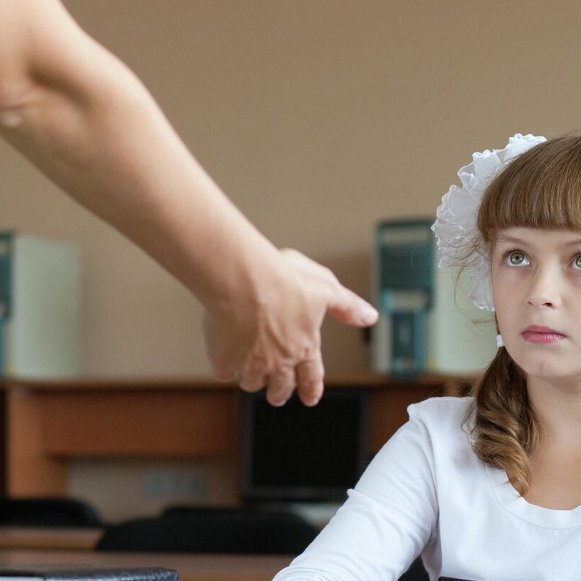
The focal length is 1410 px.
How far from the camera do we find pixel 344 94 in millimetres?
5767

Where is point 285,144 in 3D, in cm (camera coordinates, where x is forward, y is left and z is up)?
(584, 2, 61)

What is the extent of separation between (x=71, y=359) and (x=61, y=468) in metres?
0.49

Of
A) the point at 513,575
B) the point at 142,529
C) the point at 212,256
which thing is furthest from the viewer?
the point at 142,529

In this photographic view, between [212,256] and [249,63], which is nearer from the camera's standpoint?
[212,256]

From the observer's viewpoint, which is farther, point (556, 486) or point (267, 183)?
point (267, 183)

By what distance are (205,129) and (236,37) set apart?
410mm

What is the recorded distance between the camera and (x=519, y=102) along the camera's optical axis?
5.54 metres

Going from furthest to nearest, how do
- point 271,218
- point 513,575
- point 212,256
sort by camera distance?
point 271,218
point 513,575
point 212,256

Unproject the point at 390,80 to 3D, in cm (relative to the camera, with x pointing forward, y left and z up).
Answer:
(571, -41, 85)

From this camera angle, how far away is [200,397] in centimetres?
575

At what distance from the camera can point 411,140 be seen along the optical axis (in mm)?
5667

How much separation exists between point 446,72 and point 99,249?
1.66 m

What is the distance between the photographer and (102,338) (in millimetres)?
6069

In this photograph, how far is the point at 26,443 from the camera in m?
5.90

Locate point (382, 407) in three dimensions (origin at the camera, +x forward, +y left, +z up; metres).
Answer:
(5.45, -0.36, -0.45)

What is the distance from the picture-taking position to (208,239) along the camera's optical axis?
2.76ft

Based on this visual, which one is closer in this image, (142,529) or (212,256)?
(212,256)

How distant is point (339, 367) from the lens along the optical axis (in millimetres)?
5711

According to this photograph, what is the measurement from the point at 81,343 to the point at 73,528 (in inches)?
64.7

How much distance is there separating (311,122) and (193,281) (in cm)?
498

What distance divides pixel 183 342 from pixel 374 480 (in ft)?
13.8

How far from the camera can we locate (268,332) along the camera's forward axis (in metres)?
0.92
